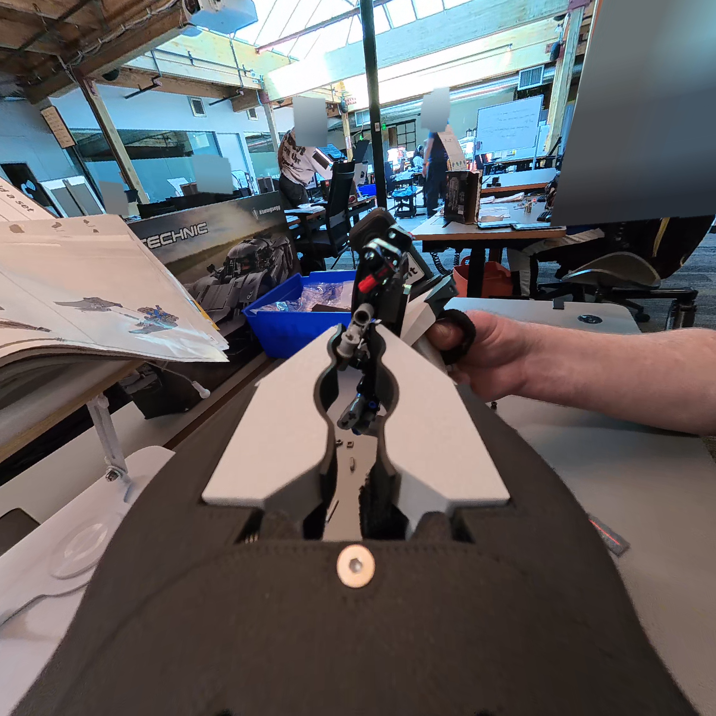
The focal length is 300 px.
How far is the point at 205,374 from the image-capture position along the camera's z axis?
0.492 m

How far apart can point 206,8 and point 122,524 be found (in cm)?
496.5

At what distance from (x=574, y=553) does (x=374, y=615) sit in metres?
0.038

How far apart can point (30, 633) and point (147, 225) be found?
432mm

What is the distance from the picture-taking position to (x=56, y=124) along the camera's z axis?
3.051 metres

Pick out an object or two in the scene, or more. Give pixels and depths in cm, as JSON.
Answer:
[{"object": "small black lego sub-assembly", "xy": [377, 279], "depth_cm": 12.5}, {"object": "open instruction booklet", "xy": [77, 294], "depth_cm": 28.3}]

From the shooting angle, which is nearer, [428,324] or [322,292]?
[428,324]

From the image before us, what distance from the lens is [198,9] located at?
122.47 inches

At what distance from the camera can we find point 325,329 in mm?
489

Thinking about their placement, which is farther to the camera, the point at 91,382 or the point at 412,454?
the point at 91,382

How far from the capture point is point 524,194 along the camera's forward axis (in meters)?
2.294

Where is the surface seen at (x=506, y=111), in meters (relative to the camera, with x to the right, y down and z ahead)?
(2.201, -3.657, 4.460)

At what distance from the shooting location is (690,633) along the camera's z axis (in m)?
0.197

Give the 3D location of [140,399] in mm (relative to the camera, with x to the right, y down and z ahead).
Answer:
(-326, 63, 449)

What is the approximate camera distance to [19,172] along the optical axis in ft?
15.751

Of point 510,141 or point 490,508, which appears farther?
point 510,141

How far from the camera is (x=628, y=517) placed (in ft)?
0.856

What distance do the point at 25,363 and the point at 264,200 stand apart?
1.651ft
